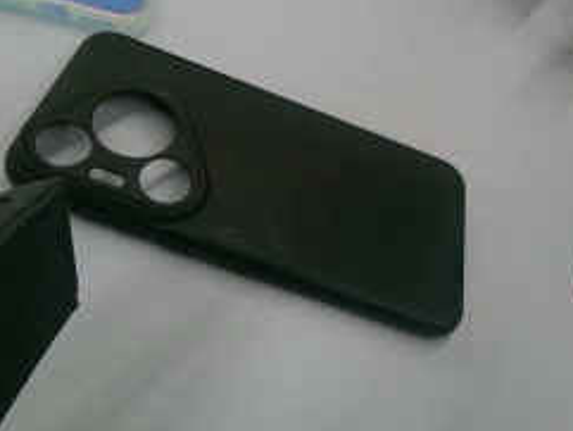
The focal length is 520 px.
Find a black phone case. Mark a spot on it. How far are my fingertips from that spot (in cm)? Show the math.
Where the fingertips would meet: at (319, 197), depth: about 11.2 cm
Black phone case: at (319, 208), depth: about 18.8 cm
Ahead = object depth - fingertip depth = 18.8 - 11.2 = 7.6 cm
Right of the fingertips: about 0.7 cm
Down from the fingertips: about 0.5 cm
Straight-line distance = sqrt(ahead^2 + right^2 + down^2) = sqrt(7.6^2 + 0.7^2 + 0.5^2) = 7.6 cm
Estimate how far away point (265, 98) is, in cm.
20.8
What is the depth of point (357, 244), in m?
0.184
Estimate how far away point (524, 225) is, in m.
0.227
